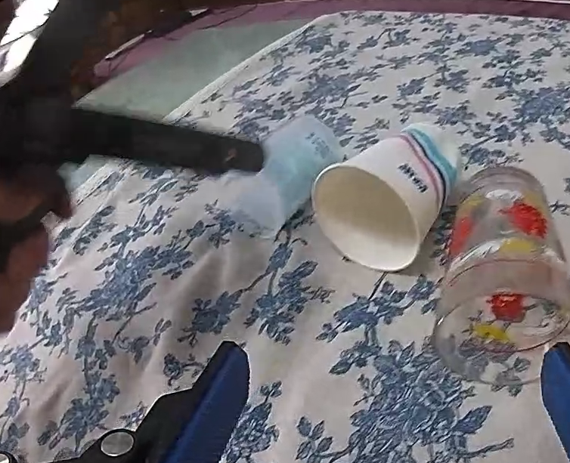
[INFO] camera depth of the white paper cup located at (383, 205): 25.0 cm
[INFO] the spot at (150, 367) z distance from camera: 26.7 cm
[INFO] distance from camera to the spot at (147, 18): 169.3 cm
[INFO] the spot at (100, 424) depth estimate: 24.5 cm
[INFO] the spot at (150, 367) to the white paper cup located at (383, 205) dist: 16.8 cm
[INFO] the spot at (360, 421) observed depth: 20.3 cm
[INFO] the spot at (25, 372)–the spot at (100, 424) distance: 9.8 cm
